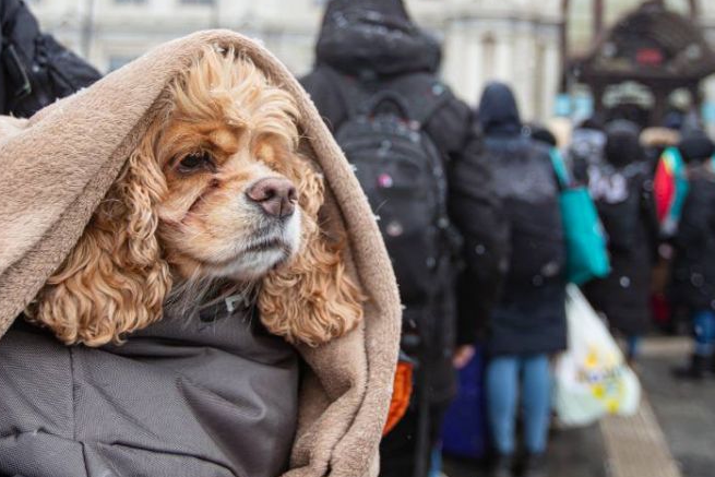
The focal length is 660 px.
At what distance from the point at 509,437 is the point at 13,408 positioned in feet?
13.0

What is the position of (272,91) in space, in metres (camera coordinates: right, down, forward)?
(-0.17, -0.30, 1.31)

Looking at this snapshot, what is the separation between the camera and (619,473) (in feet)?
15.2

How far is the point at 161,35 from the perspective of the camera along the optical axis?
109 ft

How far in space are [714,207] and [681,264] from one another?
62 cm

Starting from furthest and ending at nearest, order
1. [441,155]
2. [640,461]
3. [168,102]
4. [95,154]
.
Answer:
1. [640,461]
2. [441,155]
3. [168,102]
4. [95,154]

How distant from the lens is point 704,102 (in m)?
25.9

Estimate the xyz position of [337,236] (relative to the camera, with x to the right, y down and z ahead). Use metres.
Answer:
(-0.05, -0.01, 1.45)

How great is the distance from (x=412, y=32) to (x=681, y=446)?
3.78 m

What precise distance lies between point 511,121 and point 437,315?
186cm

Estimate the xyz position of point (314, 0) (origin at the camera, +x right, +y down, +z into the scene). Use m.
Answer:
(-2.19, -12.18, 32.60)

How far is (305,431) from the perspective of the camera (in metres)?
1.32

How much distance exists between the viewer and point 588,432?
5.33m

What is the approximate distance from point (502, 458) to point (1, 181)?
4145 mm

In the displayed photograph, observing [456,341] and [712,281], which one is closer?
[456,341]

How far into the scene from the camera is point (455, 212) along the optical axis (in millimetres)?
3382

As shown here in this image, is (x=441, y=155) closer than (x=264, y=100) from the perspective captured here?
No

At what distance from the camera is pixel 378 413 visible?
4.20 feet

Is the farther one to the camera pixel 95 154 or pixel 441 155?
pixel 441 155

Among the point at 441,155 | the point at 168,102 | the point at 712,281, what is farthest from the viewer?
the point at 712,281

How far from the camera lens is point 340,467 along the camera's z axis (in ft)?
4.01

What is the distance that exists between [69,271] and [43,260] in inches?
4.6

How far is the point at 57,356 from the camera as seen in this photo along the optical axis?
3.54 feet
